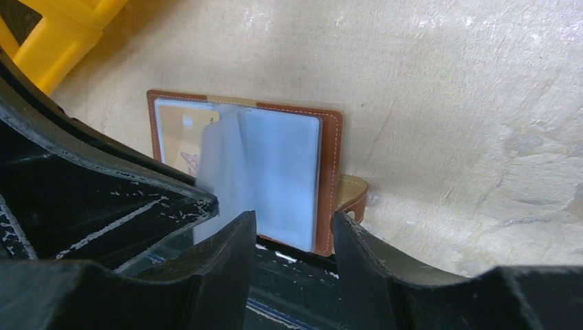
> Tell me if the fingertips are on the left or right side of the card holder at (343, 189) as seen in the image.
Left
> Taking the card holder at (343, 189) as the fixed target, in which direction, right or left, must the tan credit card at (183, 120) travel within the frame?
Right
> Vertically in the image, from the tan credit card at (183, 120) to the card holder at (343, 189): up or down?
Down
